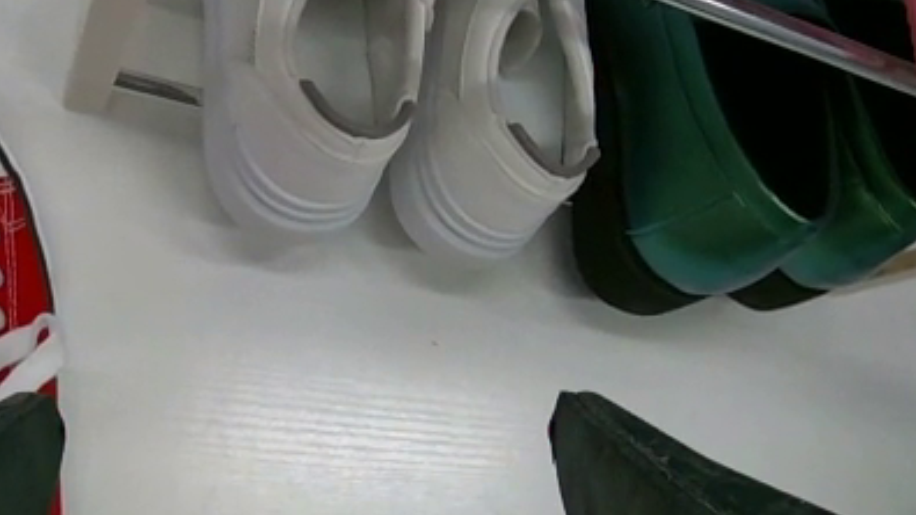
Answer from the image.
Would lifting the dark shoe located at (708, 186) straight up in the picture leave it on the right side of the image?
yes
Tallying items from right to left across the image, does the dark shoe get tallied before the white sneaker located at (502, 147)?
yes
